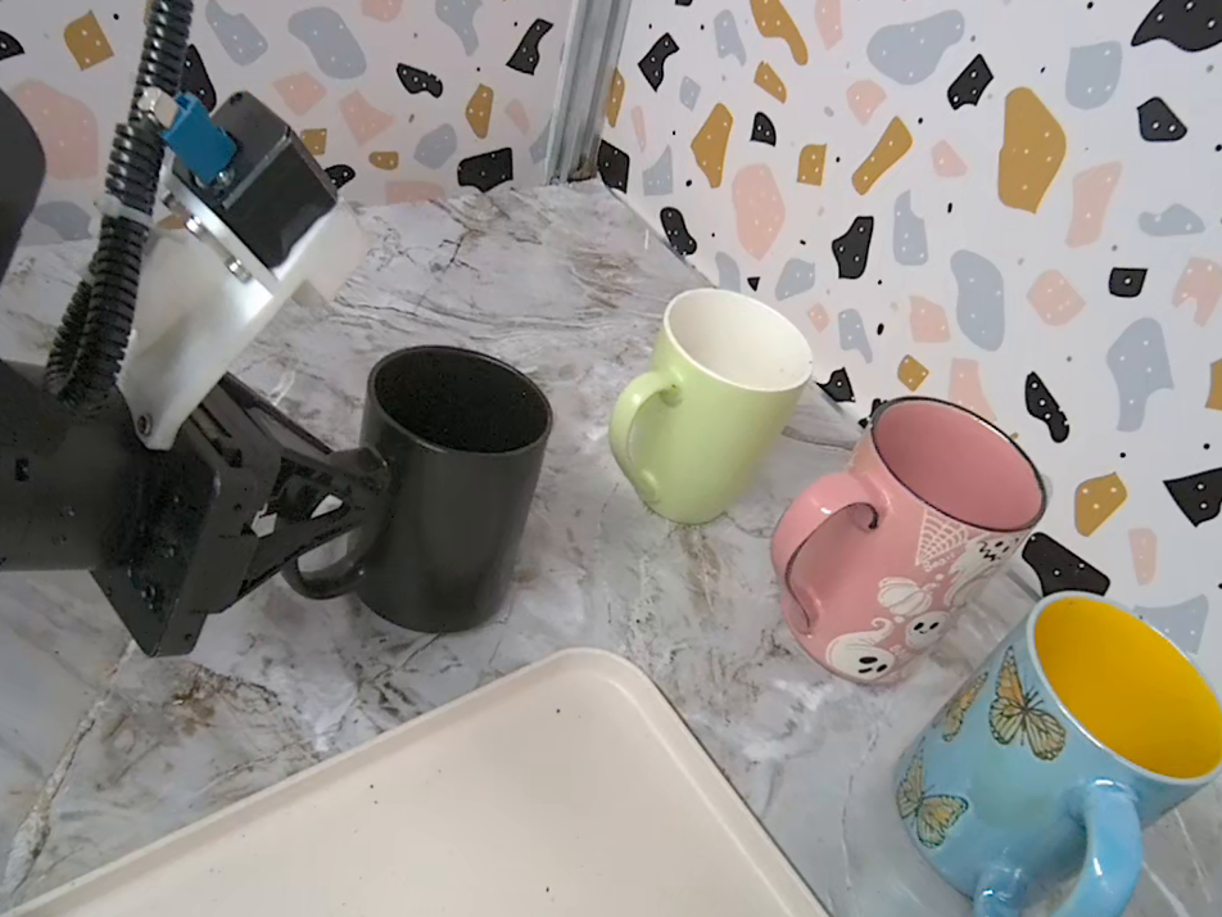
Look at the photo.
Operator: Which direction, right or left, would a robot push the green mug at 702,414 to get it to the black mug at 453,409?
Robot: left
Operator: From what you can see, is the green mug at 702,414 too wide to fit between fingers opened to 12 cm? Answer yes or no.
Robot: No.
